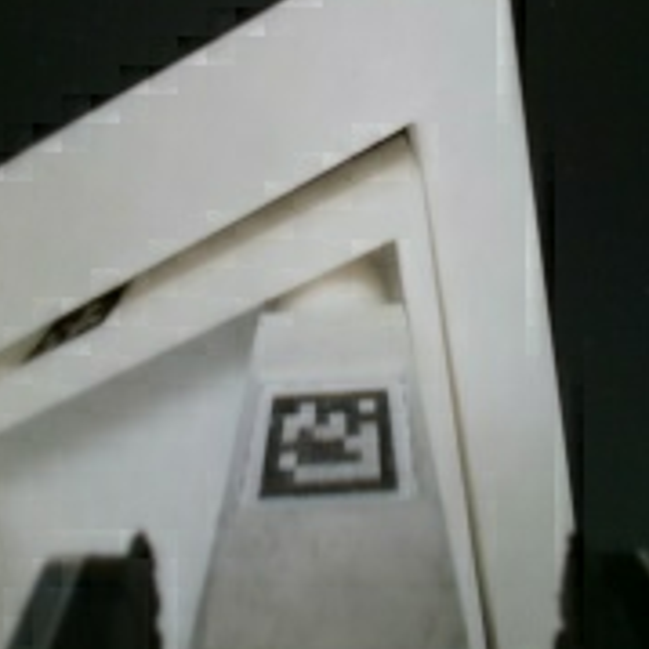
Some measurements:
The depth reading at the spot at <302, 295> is 125mm.
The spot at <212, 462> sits 156mm from the camera.
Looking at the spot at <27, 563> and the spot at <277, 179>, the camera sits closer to the spot at <277, 179>.
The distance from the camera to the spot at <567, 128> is 137mm.
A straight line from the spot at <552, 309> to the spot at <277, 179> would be 76mm long.
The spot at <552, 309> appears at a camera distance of 146mm.
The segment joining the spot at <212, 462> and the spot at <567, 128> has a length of 103mm.
